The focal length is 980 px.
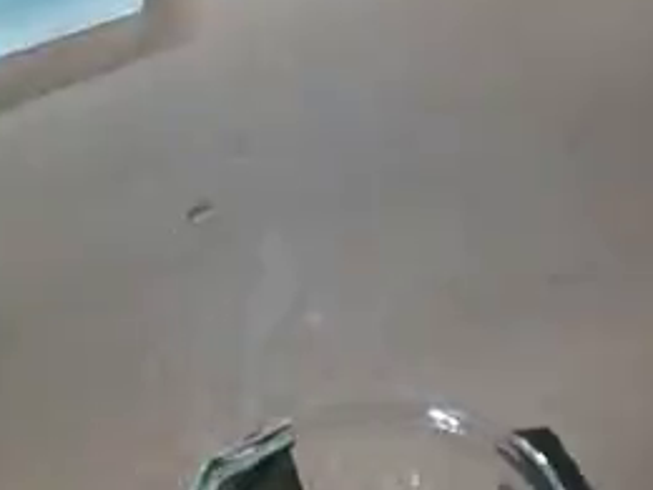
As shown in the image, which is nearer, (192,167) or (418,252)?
(418,252)

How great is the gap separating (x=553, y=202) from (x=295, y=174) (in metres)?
0.163

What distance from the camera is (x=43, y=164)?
68.1 centimetres

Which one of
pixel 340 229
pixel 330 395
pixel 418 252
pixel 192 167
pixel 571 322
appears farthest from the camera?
pixel 192 167

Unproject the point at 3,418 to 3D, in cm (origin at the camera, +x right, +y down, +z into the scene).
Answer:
(-15.9, 8.4, 52.8)

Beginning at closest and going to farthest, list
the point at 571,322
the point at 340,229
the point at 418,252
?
the point at 571,322 → the point at 418,252 → the point at 340,229

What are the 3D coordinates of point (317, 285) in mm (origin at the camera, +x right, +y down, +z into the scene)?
(-3, 19, 502)

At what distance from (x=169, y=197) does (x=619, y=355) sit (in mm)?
303

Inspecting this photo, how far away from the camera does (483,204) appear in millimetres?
490

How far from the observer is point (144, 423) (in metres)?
0.486

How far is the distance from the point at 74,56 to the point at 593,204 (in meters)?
0.470

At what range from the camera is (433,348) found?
445 millimetres

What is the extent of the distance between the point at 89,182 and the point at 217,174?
9.8 centimetres

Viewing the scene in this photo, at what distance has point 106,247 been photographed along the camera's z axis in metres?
0.591

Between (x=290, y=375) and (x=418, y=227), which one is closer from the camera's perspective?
(x=290, y=375)

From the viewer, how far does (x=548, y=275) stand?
0.444 meters

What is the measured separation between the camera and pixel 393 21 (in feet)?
2.095

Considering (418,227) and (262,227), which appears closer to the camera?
(418,227)

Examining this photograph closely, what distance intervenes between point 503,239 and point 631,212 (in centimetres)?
6.3

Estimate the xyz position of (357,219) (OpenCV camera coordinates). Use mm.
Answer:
(18, -14, 522)

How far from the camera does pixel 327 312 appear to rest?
1.592 ft

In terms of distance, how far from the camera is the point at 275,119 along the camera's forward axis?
615mm
